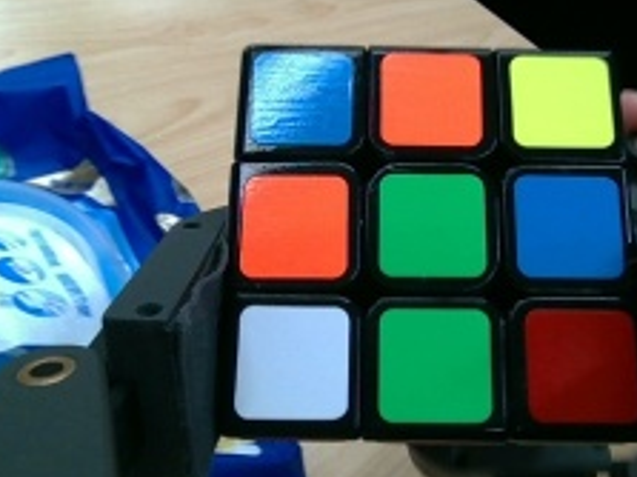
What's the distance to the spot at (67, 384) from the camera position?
2.7 inches
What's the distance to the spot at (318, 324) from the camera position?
3.6 inches
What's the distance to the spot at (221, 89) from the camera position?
13.6 inches
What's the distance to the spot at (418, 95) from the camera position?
3.8 inches
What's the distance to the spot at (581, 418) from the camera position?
3.3 inches
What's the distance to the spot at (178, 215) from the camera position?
9.7 inches
